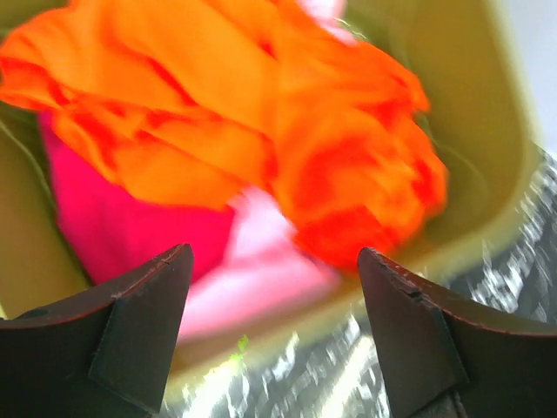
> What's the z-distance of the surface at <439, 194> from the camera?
28.0 cm
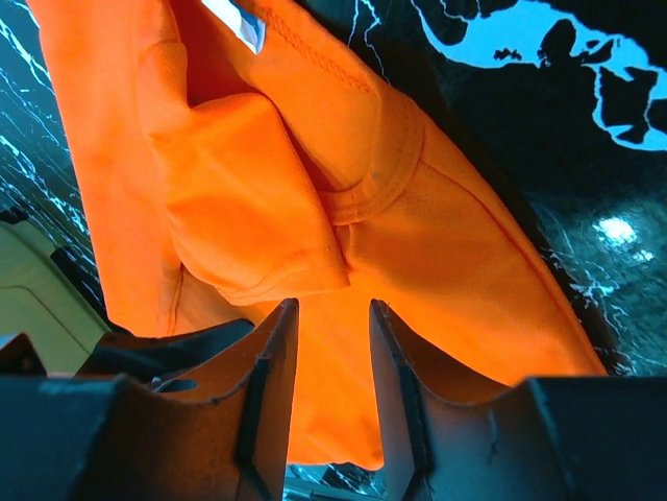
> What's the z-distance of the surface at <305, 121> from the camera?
15.0 cm
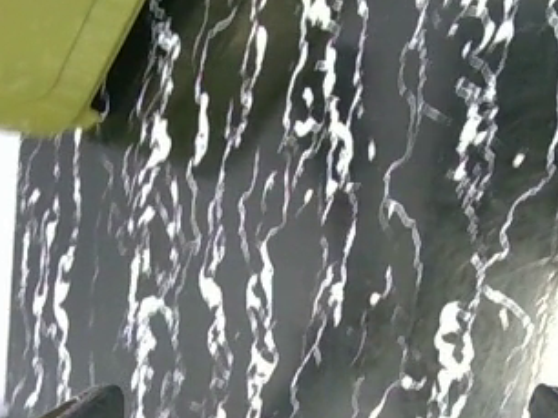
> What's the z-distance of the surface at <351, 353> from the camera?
46.7 cm
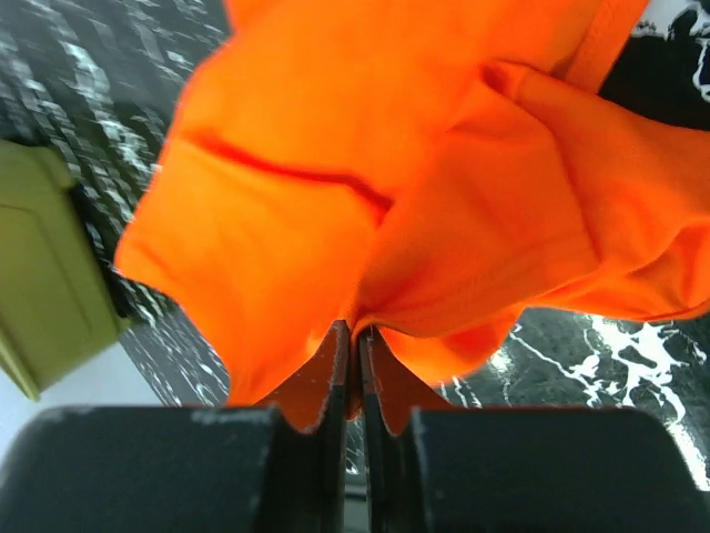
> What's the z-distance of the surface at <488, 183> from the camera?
18.2 cm
